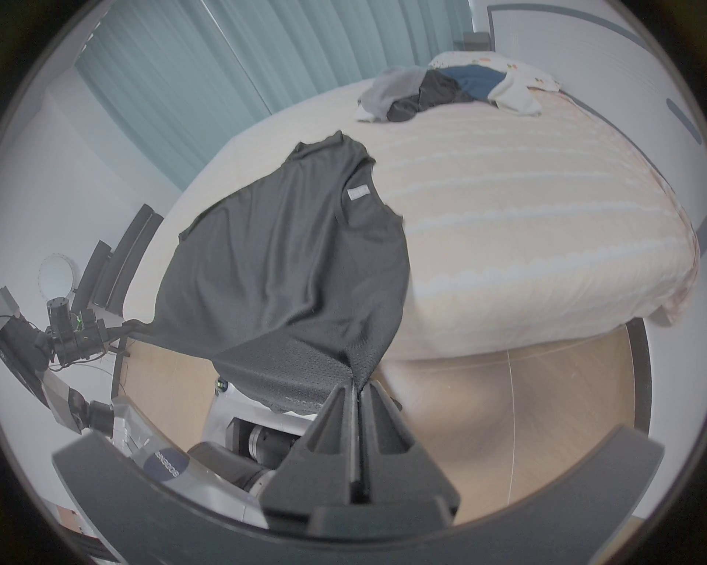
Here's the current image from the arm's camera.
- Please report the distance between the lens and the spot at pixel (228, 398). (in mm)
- 366 mm
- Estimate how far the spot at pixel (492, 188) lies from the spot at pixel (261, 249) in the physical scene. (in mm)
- 359 mm
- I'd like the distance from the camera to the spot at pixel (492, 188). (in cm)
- 21.1 cm
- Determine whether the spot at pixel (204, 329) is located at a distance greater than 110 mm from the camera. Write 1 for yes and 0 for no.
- 1
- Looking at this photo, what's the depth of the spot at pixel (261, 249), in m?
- 0.290 m
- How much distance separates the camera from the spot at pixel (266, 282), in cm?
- 24.5 cm
